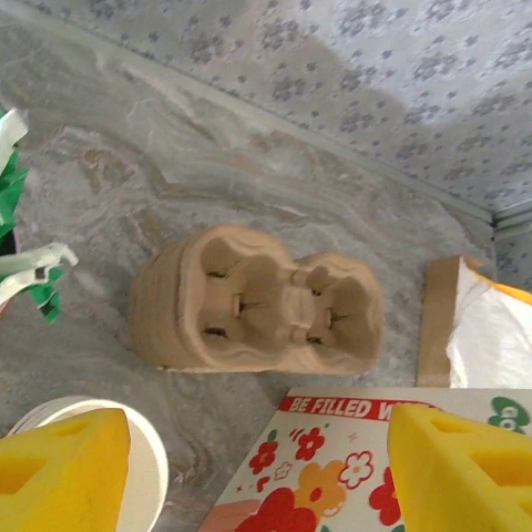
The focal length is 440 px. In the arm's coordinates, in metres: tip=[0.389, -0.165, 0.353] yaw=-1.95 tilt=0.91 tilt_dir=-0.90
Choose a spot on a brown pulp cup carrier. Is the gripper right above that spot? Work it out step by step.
Brown pulp cup carrier: pixel (224, 302)
Spot straight below the gripper: (45, 410)
Gap right in the picture ≈ 0.112 m
Gap up in the picture ≈ 0.087 m
Picture right, in the arm's axes = (cos(yaw), sin(yaw)) = (cos(-1.95), sin(-1.95)) = (-0.370, -0.929)
Picture up, in the arm's axes = (-sin(yaw), cos(yaw)) = (0.929, -0.370)
Move = gap right × picture right + gap up × picture up = 0.112 × (-0.370, -0.929) + 0.087 × (0.929, -0.370) = (0.039, -0.136) m
New position = tip + move = (0.389, -0.165) + (0.039, -0.136) = (0.428, -0.301) m
Distance to move = √(0.039² + (-0.136)²) = 0.141 m
Lined up (within 0.02 m)? 0.141 ≥ 0.02, so no
